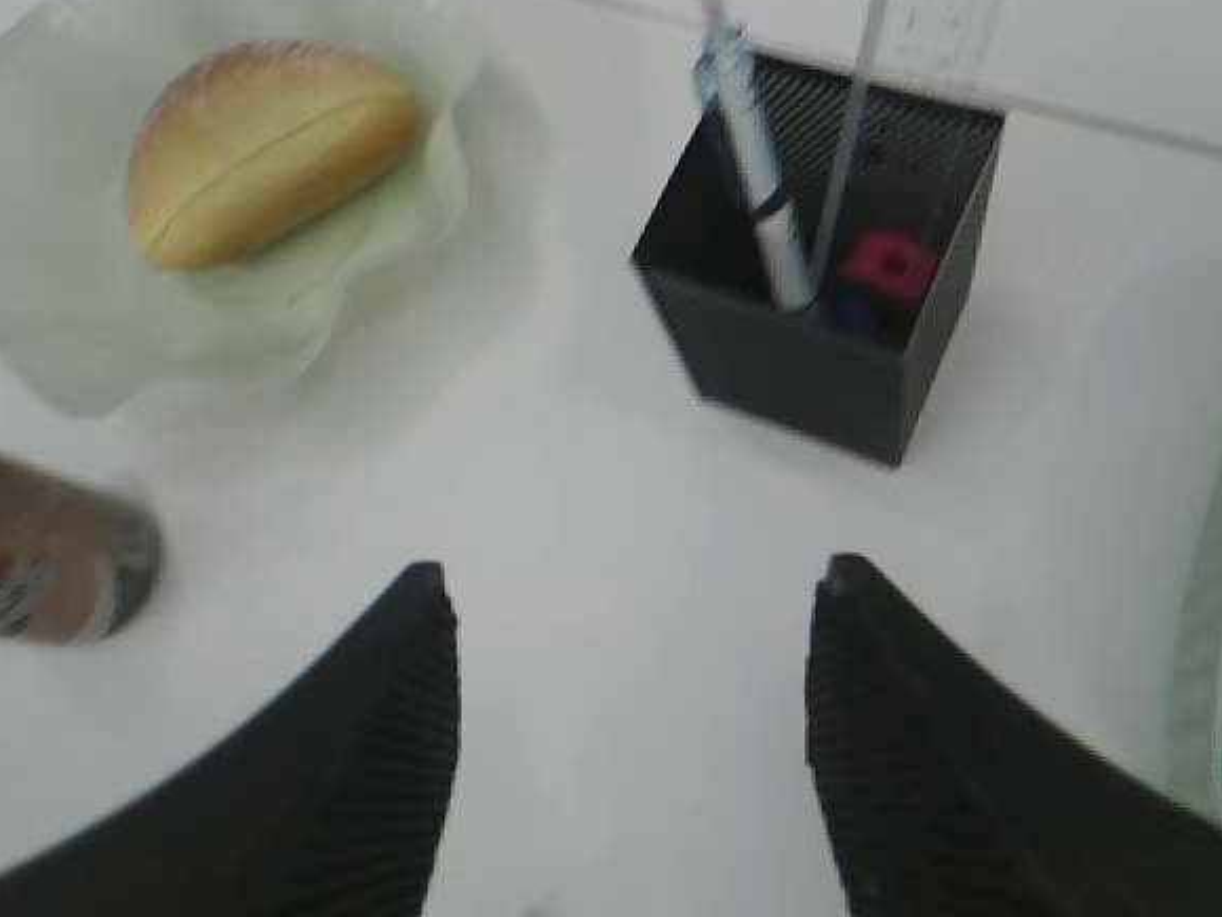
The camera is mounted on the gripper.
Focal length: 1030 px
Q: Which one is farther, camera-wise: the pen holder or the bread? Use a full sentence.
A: For the pen holder versus the bread, the deeper object is the bread.
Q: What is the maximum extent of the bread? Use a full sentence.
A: The overall length of the bread works out to 106 millimetres.
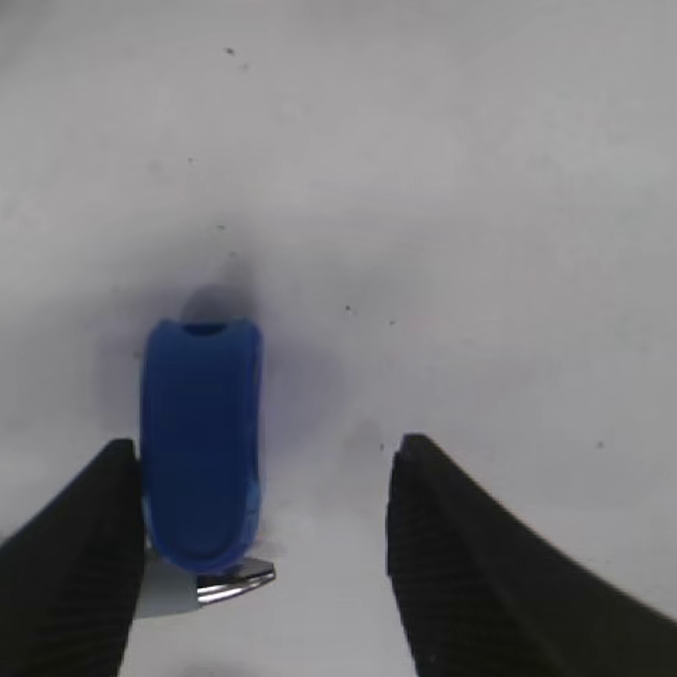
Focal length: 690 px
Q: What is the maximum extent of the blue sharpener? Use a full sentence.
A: The overall length of the blue sharpener works out to 41 millimetres.
